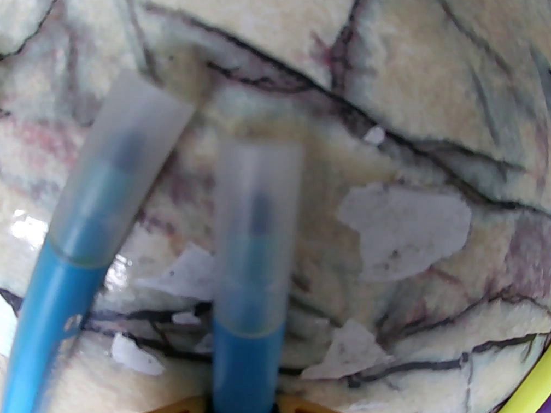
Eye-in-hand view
Question: Please report the left/right offset of the blue marker at (245,348) from the gripper. Give it in millimeters.
Answer: 2 mm left

Question: Wrist camera view: which way, up or down, to aim the gripper at the blue marker at (245,348)?
Answer: up

